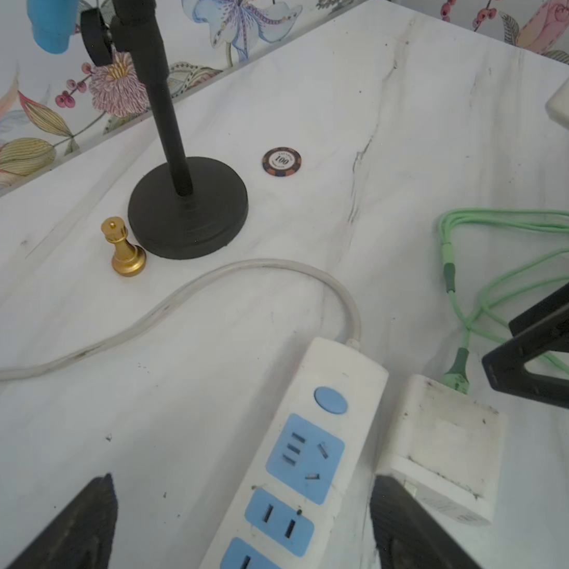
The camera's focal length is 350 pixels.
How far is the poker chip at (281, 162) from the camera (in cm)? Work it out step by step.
True span ≈ 4.0 cm
Opposite edges: (262, 162), (301, 162)
Span in the image = 301 − 262 = 39 px
Depth = focal length × true span ÷ span in the image = 350 × 4.0 ÷ 39 = 35.9 cm
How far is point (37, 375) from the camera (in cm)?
25.7
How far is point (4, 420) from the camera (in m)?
0.243
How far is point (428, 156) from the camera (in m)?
0.350
